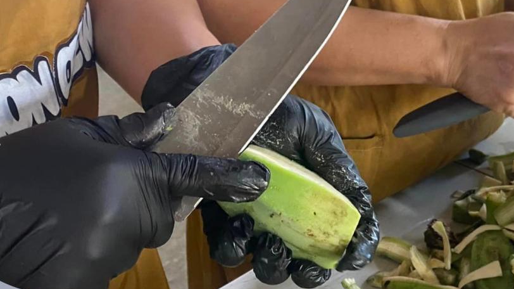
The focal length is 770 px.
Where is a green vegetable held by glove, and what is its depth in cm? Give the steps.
Location: (300, 209)
Endpoints: (240, 156), (345, 249)
Size in pixels = sqrt((345 - 240)^2 + (249 - 156)^2) = 140 px
Physical size ≈ 8.6 cm
Depth = focal length * physical size / size in pixels = 770 * 8.6 / 140 = 47.3 cm
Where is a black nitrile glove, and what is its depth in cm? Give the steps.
Location: (291, 142)
Endpoints: (190, 56), (342, 270)
Size in pixels = sqrt((342 - 190)^2 + (270 - 56)^2) = 262 px
Physical size ≈ 16.8 cm
Depth = focal length * physical size / size in pixels = 770 * 16.8 / 262 = 49.4 cm
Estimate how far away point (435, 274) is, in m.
0.584
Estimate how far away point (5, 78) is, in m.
0.459
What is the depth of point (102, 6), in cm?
56.0
